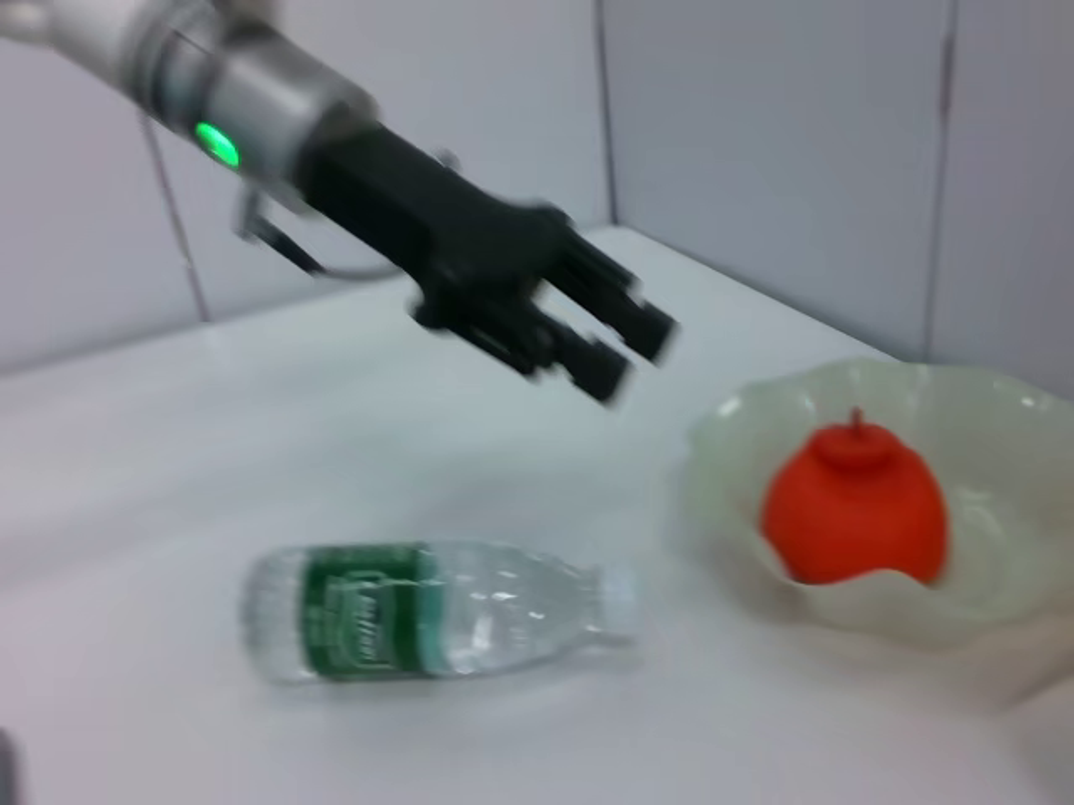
The real width of the bottle is roughly 6 centimeters.
The object referred to as the bottle is roughly 16 centimeters long.
